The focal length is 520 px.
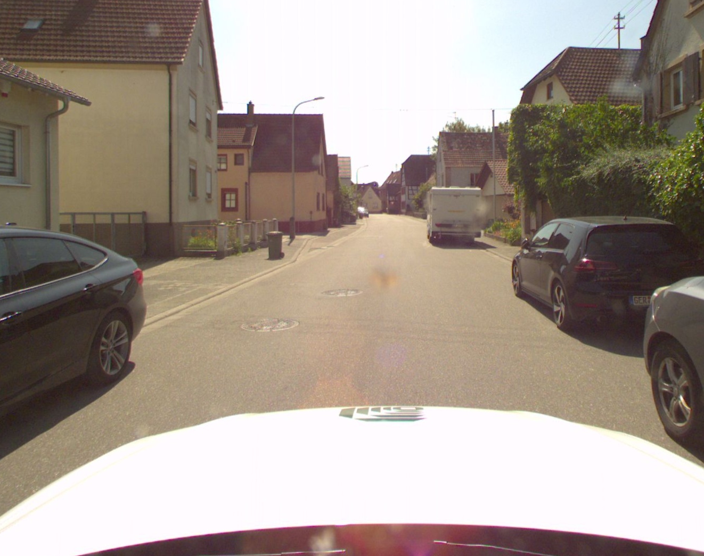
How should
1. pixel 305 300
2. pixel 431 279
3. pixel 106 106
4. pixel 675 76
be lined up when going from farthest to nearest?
pixel 106 106 → pixel 675 76 → pixel 431 279 → pixel 305 300

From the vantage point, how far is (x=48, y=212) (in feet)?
40.0

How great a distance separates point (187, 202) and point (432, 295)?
41.6ft

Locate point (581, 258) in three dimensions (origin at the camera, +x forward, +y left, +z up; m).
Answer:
(6.19, -2.80, 0.25)

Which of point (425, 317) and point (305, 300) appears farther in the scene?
point (305, 300)

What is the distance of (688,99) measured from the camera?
474 inches

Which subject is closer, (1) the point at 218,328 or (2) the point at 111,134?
(1) the point at 218,328

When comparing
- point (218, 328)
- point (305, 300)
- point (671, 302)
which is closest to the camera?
point (671, 302)

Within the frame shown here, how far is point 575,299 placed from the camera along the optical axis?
243 inches

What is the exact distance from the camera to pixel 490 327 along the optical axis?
689 centimetres

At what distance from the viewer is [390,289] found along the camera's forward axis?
401 inches

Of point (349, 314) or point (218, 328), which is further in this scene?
point (349, 314)

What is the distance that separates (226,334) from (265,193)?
102ft

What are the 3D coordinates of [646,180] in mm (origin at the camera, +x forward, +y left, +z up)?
(8792, -5210, 1708)

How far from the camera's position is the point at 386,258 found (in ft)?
58.0

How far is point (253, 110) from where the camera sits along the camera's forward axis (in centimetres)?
3872

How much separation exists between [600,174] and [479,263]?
5.05 m

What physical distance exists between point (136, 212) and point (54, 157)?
17.7 feet

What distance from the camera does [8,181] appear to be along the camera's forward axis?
11.3 metres

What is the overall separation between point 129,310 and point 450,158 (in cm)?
5025

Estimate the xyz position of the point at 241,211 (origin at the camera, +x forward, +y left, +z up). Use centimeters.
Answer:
(3709, 792, 476)

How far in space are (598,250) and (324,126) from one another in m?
36.4

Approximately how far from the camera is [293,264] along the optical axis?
643 inches
